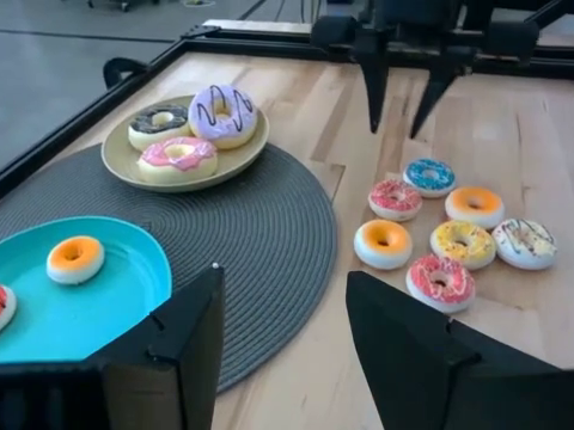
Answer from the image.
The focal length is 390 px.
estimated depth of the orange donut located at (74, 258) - 13 inches
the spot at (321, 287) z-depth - 13 inches
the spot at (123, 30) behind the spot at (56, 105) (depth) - 40 inches
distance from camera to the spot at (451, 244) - 13 inches
